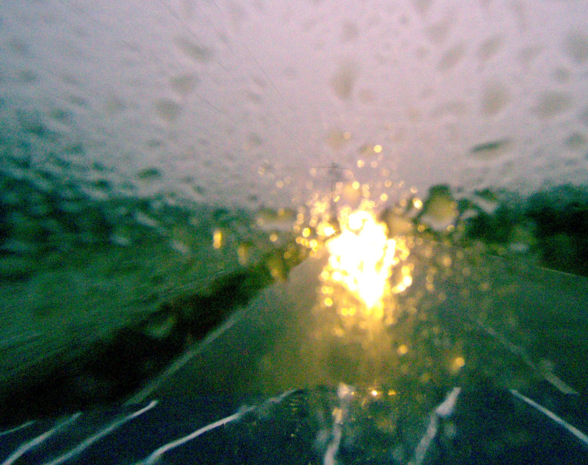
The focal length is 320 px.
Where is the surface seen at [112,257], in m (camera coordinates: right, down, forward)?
(-24.91, 3.45, 51.73)

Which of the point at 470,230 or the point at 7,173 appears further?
the point at 7,173

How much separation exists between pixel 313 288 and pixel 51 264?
4489 cm

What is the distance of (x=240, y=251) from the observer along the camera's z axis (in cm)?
5474

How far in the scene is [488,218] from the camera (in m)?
43.6

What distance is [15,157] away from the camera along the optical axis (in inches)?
2442

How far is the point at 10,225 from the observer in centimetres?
6077

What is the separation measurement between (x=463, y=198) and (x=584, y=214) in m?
19.4

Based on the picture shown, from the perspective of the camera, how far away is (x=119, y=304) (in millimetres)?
21713

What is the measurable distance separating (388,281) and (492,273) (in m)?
3.53

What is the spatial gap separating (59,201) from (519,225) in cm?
7427

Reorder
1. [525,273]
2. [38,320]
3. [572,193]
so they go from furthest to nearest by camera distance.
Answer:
[572,193] → [38,320] → [525,273]

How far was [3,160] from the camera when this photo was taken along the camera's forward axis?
190 feet

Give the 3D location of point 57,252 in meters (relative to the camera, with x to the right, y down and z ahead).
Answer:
(-36.69, 3.16, 59.71)

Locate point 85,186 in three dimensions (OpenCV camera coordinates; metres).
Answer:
(-35.03, -8.04, 63.93)

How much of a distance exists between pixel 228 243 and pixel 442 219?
48510 millimetres

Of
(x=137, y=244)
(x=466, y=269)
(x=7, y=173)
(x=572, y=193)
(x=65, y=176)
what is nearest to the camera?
(x=466, y=269)

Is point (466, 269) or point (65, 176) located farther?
point (65, 176)

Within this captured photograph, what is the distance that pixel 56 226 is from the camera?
216 feet

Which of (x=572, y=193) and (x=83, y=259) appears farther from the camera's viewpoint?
(x=83, y=259)

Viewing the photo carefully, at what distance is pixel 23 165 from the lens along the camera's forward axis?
60124mm

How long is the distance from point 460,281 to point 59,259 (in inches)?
2165

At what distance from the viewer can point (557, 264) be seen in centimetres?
962
